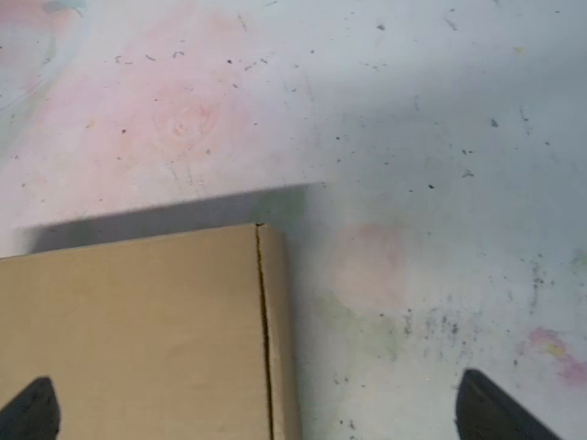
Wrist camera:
Input: How far ahead along the tool axis is the box at pixel (115, 348) from the TCP?
(a) 91 millimetres
(b) 384 millimetres
(c) 789 millimetres
(d) 187 millimetres
Output: a
Input: Is the gripper currently to the right of the box at pixel (115, 348), so that it must move left?
(a) Yes
(b) No
Output: a
